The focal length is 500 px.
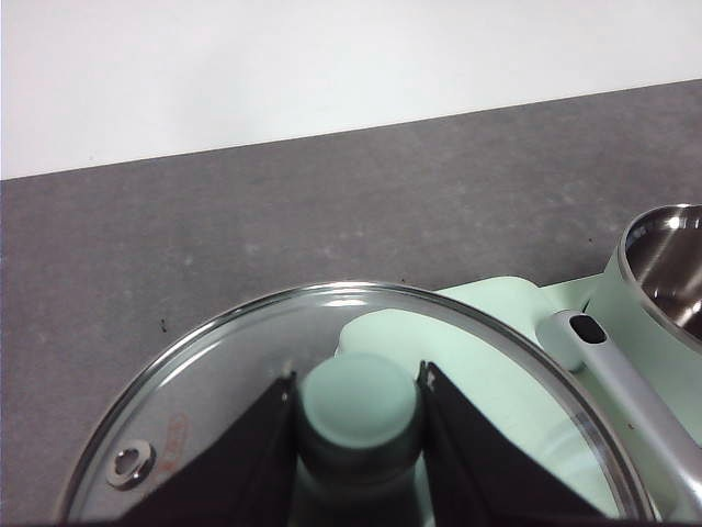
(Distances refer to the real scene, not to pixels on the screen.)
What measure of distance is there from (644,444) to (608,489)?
0.17 meters

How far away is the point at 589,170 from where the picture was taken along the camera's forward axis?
648mm

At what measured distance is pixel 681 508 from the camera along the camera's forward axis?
0.849ft

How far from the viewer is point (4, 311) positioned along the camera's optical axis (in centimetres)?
46.5

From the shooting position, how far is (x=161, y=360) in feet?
0.54

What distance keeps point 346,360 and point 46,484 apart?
0.36 meters

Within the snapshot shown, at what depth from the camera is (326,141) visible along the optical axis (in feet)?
2.27

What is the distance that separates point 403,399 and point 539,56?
2.434 ft

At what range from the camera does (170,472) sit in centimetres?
14.4

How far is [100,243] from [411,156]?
1.283 feet

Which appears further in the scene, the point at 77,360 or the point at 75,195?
the point at 75,195

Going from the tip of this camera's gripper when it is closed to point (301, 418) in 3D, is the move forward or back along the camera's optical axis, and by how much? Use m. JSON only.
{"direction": "back", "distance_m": 0.022}

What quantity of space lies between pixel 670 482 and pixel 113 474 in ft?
0.89

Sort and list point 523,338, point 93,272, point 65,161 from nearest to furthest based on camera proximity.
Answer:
point 523,338
point 93,272
point 65,161

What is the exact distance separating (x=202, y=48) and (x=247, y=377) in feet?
1.71

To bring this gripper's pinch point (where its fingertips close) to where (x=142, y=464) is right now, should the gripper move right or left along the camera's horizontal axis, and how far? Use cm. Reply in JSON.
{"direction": "left", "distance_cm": 6.3}

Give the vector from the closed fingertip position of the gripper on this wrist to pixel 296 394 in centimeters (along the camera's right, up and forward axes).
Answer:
(-1.4, 0.2, -2.0)

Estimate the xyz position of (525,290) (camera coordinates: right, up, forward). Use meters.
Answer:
(0.131, -0.021, 0.391)

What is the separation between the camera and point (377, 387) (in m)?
0.10

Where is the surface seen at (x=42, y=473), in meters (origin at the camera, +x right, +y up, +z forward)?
(-0.231, -0.153, 0.363)

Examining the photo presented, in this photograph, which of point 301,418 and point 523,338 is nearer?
point 301,418

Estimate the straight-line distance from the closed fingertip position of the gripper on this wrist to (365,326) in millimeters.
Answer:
56

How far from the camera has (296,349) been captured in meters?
0.17

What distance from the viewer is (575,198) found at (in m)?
0.61

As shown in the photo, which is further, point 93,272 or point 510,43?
point 510,43

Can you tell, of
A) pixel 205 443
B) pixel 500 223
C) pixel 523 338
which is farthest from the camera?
pixel 500 223

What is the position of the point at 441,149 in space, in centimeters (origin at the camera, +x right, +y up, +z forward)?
(11.2, 15.6, 68.0)
